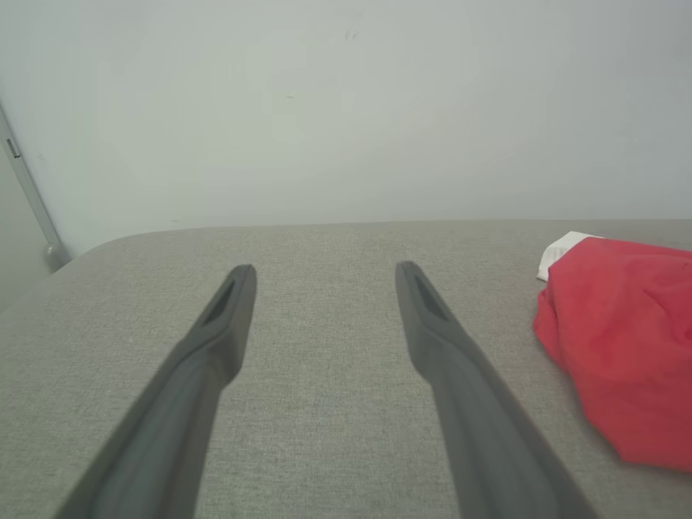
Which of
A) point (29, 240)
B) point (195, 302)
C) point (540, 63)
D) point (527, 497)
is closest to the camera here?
point (527, 497)

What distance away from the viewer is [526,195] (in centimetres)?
67.9

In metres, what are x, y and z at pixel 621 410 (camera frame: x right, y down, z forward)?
(0.161, 0.088, 0.202)

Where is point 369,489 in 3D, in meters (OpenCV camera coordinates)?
(0.013, 0.129, 0.198)

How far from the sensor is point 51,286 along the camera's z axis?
1.306 ft

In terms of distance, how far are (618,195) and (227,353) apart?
32.69 inches

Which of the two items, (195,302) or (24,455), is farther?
(195,302)

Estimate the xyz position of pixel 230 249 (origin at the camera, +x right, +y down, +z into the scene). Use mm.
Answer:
(-147, -14, 446)

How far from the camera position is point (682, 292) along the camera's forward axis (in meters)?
0.243

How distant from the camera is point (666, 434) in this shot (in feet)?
0.619

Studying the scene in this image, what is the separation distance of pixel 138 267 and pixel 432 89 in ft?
1.731

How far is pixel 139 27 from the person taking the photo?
55.0cm

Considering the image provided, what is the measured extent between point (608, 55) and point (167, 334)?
76.1 centimetres

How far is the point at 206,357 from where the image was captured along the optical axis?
0.244 ft

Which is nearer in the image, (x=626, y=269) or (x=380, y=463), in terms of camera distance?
(x=380, y=463)

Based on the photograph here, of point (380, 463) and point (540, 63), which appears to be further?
point (540, 63)

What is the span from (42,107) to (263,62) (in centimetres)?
43.1

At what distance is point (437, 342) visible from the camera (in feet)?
0.253

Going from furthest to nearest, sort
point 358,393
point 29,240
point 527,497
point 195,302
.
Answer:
point 29,240, point 195,302, point 358,393, point 527,497

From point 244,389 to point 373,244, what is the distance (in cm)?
24.1

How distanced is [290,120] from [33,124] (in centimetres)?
49.4

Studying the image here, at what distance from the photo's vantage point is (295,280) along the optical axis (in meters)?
0.369

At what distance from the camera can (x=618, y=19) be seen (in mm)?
531
